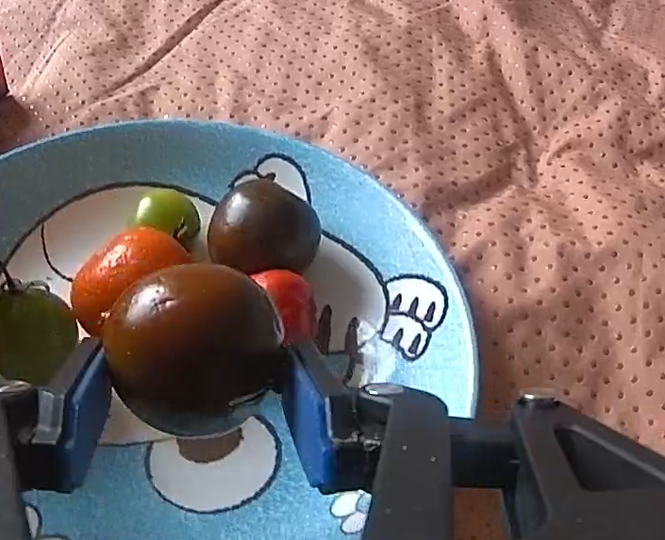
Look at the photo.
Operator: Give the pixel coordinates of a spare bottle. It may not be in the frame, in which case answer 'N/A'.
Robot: N/A
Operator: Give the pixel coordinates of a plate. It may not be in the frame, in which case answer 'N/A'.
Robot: 426,280
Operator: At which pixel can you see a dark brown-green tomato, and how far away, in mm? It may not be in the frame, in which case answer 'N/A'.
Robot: 192,336, 125 mm
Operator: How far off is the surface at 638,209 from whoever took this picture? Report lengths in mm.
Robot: 249
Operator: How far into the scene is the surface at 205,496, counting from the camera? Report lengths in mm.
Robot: 192
